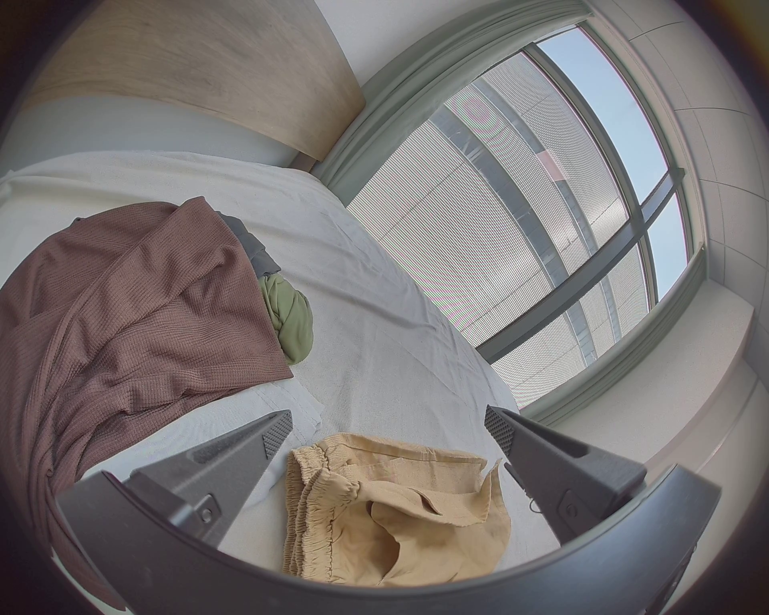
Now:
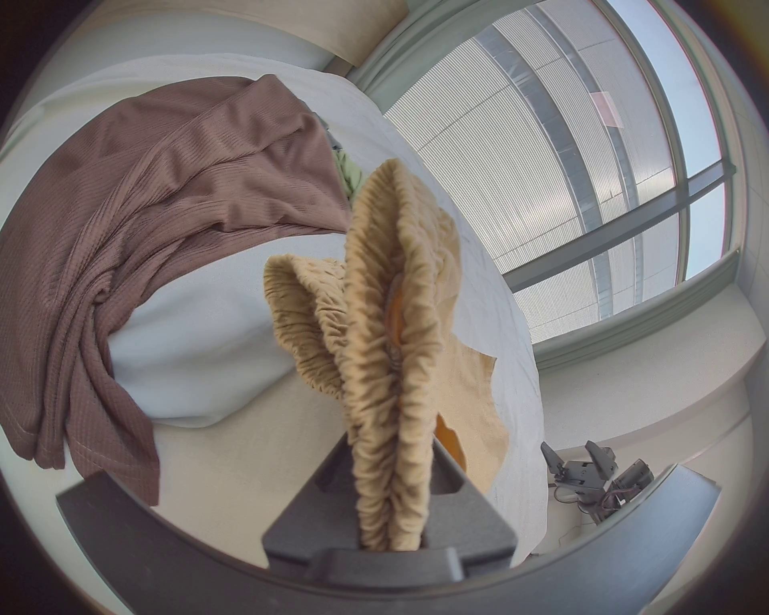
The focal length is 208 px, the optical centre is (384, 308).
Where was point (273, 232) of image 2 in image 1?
[178, 407]
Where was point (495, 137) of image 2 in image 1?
[455, 215]
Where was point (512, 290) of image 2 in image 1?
[490, 361]
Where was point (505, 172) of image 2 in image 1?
[468, 247]
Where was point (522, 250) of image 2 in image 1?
[496, 318]
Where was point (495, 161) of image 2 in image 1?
[457, 237]
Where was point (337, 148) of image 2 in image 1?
[268, 274]
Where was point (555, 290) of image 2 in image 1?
[536, 350]
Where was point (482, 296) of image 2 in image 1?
[455, 385]
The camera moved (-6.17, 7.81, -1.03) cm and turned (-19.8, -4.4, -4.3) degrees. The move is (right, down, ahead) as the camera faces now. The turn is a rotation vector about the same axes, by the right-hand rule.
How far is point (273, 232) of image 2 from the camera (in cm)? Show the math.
Match in image 1: (178, 407)
Lens distortion: too large to triangulate
Depth by eye ≈ 13.8 cm
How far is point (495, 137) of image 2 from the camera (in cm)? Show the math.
Match in image 1: (455, 215)
Lens distortion: too large to triangulate
Depth by eye ≈ 80.4 cm
